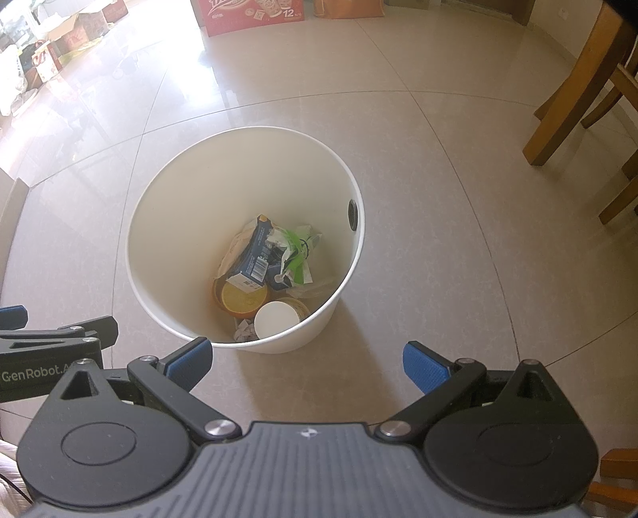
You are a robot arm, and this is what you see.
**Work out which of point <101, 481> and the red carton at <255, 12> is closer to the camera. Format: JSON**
{"estimate": "point <101, 481>"}

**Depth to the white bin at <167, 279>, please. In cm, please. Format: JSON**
{"estimate_cm": 33.7}

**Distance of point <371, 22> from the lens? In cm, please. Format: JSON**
{"estimate_cm": 76.4}

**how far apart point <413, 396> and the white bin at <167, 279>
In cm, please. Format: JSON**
{"estimate_cm": 37.4}

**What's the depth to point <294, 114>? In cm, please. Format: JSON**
{"estimate_cm": 60.1}

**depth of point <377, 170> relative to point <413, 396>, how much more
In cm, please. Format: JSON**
{"estimate_cm": 13.8}

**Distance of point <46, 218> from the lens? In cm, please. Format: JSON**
{"estimate_cm": 56.1}

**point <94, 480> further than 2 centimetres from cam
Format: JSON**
{"estimate": true}

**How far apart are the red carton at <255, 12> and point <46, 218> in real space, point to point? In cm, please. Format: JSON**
{"estimate_cm": 90.8}

